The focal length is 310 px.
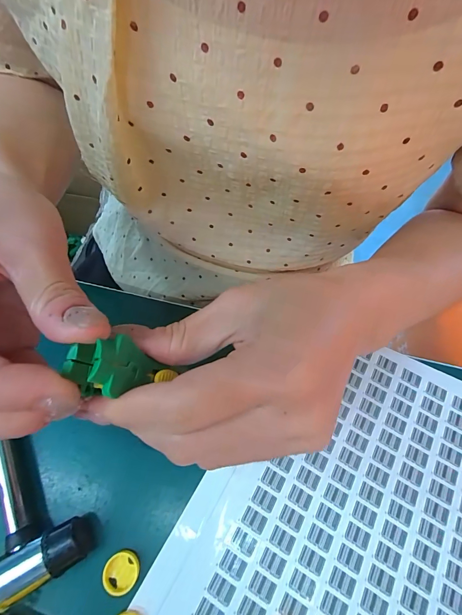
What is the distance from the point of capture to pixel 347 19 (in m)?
0.114

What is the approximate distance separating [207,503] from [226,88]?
0.233 meters

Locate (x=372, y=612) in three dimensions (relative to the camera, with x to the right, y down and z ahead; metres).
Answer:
(0.081, 0.175, 0.180)

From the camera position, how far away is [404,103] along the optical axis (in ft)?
0.432

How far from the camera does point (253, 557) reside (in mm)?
189

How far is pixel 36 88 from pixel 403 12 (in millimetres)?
240

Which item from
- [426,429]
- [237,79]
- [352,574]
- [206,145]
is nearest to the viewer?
[237,79]

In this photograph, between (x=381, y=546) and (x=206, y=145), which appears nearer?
(x=206, y=145)

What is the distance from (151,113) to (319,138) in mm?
85

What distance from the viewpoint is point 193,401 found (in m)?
0.104

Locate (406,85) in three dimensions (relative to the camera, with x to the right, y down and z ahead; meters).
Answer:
(0.071, -0.090, 0.127)

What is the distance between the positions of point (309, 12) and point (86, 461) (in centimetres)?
26.5

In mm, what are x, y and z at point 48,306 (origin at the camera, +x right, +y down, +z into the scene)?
(-67, 0, 116)

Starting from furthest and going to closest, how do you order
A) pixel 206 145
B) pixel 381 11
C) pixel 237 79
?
pixel 206 145
pixel 237 79
pixel 381 11

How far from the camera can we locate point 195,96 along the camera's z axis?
144 millimetres

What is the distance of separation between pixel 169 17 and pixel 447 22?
104 millimetres

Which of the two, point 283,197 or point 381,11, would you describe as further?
point 283,197

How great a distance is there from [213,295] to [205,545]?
0.195m

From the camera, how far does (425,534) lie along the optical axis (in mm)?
199

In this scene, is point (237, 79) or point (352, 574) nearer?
point (237, 79)

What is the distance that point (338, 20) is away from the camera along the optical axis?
11.4cm

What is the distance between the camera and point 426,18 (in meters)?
0.111

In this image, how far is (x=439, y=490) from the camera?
211mm
